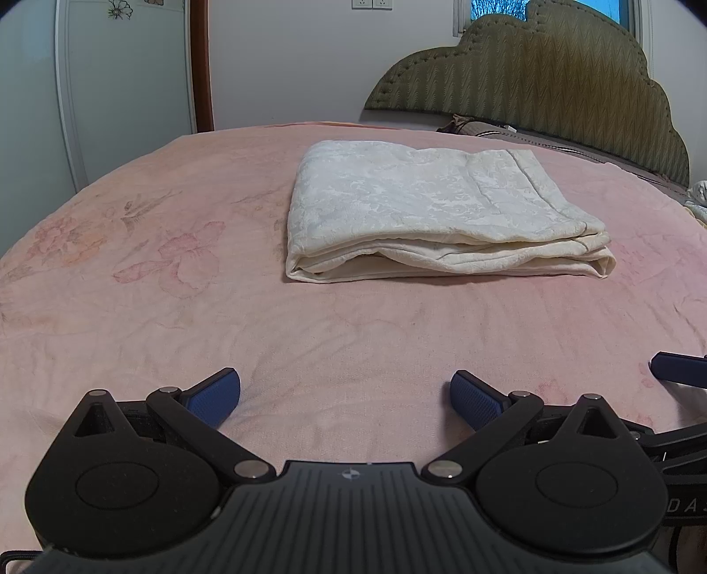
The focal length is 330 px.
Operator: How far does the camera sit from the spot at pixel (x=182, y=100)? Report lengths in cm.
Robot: The spot at pixel (x=182, y=100) sits about 110.3 centimetres away.
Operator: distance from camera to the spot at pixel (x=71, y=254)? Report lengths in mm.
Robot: Approximately 213 millimetres.
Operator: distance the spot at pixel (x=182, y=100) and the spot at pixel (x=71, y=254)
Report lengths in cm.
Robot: The distance is about 129.4 centimetres.
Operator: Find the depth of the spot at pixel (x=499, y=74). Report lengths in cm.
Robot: About 108.2 centimetres from the camera.
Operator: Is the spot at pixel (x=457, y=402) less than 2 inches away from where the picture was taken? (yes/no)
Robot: No.
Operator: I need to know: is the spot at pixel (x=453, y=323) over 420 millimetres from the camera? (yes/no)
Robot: No.
